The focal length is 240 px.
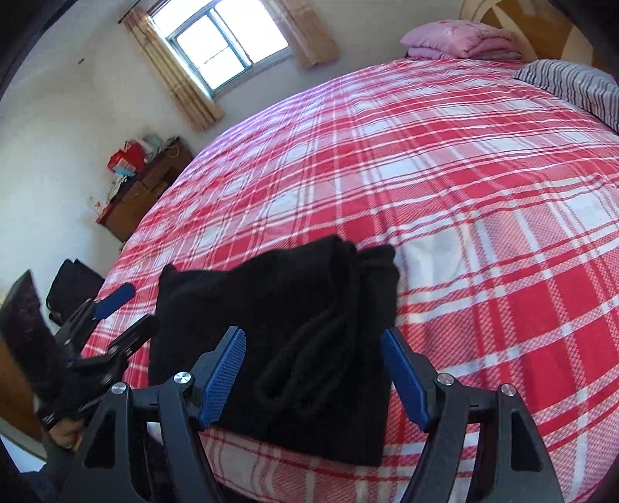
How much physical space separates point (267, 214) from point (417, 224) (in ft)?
0.729

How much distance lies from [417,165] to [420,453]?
29.1 cm

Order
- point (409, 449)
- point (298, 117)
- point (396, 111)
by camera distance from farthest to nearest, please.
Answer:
point (298, 117), point (396, 111), point (409, 449)

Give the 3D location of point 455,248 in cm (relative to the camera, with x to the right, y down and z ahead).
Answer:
(10.6, -1.3, 15.3)

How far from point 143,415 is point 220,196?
51.8 centimetres

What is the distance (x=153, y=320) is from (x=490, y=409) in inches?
8.37

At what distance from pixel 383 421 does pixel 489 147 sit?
32.4 cm

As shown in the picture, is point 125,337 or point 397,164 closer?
point 125,337

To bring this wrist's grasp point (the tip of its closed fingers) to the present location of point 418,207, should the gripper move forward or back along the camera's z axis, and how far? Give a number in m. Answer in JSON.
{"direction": "forward", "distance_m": 0.072}

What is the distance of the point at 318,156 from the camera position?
387 millimetres

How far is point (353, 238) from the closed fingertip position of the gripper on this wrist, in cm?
12.0

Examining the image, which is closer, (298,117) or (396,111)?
(396,111)

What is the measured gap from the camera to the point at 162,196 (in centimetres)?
86.5

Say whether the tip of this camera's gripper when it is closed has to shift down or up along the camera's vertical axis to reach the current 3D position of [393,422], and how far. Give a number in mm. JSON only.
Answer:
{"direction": "down", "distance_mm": 52}

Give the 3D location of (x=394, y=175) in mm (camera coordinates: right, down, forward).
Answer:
(101, -112, 264)

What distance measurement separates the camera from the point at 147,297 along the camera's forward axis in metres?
0.389

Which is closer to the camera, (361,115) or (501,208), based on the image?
(501,208)

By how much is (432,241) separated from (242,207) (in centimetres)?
33.0

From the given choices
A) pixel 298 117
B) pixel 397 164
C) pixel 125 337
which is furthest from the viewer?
pixel 298 117

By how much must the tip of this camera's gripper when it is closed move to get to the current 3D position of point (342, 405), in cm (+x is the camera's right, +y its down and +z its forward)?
(1.6, 4.3, -1.1)

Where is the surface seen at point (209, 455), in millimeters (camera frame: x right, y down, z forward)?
(-100, 186, 163)

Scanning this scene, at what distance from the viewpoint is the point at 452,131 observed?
0.899 ft

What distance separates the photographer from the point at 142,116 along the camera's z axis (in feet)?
6.128

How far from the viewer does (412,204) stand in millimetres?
211

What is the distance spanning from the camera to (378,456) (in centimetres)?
9.6

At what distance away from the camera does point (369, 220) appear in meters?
0.228

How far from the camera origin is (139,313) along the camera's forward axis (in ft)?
1.225
